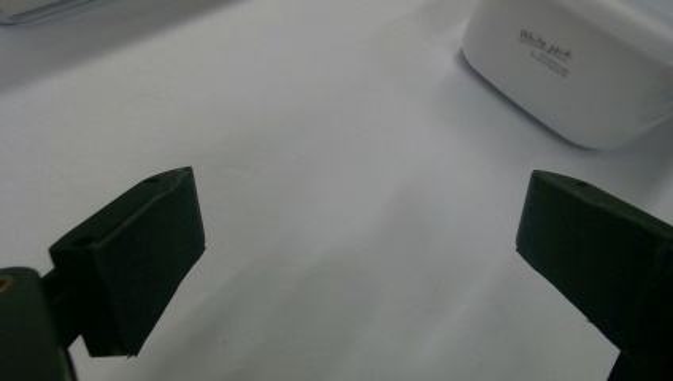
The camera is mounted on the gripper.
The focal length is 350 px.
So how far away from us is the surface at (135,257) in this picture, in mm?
69mm
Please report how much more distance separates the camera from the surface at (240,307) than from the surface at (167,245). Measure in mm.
42mm
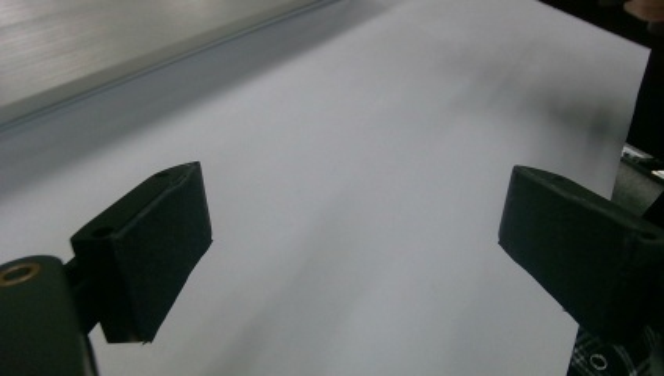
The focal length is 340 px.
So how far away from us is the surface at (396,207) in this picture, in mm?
206mm
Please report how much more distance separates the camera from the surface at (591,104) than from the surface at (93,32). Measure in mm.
107mm
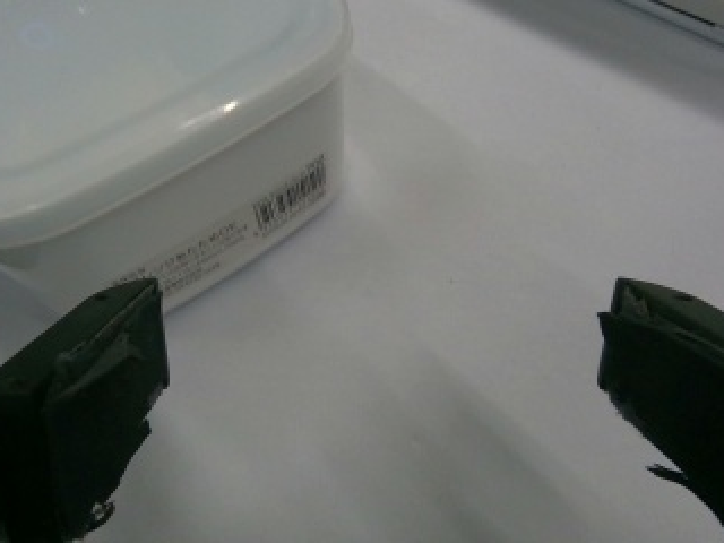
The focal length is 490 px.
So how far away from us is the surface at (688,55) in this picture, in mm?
210mm
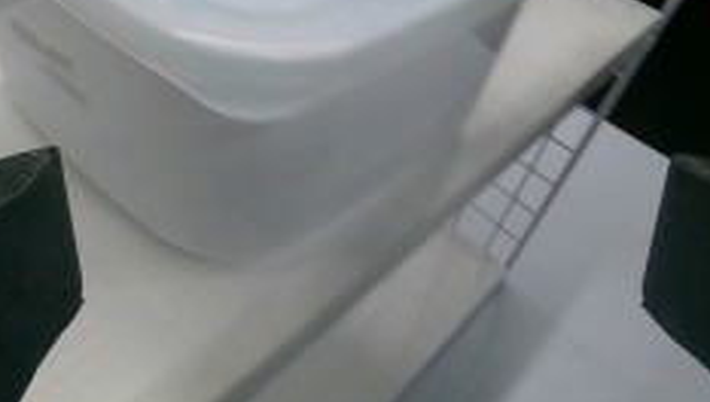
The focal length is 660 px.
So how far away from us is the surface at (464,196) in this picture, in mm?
194mm
